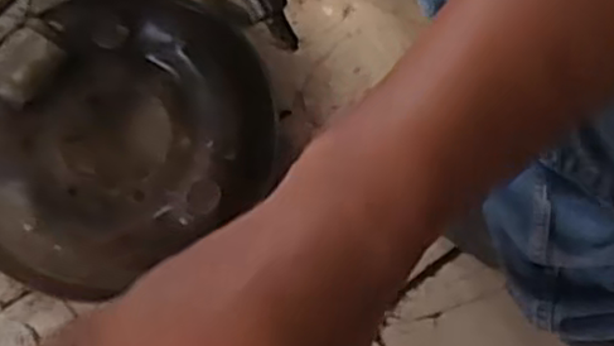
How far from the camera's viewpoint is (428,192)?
266 millimetres

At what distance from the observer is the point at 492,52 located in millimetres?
263

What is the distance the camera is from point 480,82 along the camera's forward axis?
264 millimetres

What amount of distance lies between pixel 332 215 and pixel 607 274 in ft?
1.16

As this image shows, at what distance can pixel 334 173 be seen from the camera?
0.26 metres

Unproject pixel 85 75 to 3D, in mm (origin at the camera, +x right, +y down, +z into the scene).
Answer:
(-190, -85, 745)

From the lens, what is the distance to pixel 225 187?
714 millimetres

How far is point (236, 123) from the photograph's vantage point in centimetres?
73.1

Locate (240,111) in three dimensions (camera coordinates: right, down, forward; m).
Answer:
(-0.057, -0.054, 0.737)

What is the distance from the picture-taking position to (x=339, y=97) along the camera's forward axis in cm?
78.2

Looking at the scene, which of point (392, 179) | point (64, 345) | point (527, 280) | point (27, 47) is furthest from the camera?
point (27, 47)

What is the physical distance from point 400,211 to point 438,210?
15 millimetres

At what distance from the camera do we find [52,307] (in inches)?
28.61

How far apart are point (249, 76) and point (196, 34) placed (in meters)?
0.06

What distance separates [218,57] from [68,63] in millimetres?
124

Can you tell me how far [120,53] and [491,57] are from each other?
21.27 inches

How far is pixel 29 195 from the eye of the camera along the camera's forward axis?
2.381 ft

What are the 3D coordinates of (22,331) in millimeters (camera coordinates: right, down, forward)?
(-227, 126, 719)

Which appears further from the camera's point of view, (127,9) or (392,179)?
(127,9)

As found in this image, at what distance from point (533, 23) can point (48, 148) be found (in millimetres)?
560

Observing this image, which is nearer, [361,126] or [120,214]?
[361,126]

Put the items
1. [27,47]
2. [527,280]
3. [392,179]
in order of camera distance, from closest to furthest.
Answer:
[392,179] < [527,280] < [27,47]

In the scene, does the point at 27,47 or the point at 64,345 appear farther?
the point at 27,47
